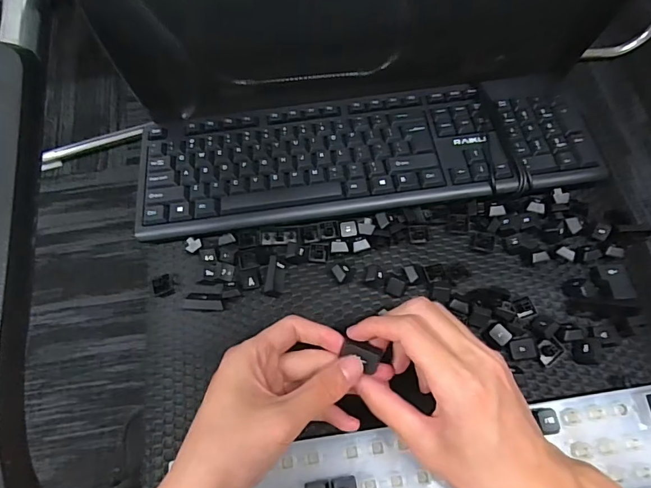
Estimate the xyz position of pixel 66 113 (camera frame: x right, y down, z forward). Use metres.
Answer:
(-0.615, -0.310, 1.043)

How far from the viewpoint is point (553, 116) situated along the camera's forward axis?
439 millimetres

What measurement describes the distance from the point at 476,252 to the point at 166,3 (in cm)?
82.9

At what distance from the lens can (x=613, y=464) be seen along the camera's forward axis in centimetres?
32.0

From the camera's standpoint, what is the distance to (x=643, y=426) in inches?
12.86

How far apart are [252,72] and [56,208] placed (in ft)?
1.746

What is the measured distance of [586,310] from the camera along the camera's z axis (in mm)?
378

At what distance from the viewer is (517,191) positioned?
16.16 inches

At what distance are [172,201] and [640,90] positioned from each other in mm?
1152

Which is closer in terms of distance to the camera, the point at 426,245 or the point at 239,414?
the point at 239,414

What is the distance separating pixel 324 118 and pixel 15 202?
297 mm

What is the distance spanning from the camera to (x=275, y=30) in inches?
39.59

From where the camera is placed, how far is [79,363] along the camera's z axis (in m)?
0.836

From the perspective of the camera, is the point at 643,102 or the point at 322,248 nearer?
the point at 322,248

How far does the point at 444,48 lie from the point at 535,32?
19.6 cm

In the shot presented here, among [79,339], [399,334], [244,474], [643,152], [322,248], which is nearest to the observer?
[244,474]

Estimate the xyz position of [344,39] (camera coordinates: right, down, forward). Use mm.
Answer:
(46, -482, 1035)

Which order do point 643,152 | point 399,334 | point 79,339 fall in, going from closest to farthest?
point 399,334
point 79,339
point 643,152

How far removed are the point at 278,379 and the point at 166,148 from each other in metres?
0.270

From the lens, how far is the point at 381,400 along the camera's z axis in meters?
0.280

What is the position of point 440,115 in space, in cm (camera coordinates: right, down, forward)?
(11.7, -13.0, 44.5)

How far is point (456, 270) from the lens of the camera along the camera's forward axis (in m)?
0.391

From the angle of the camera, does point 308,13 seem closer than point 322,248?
No
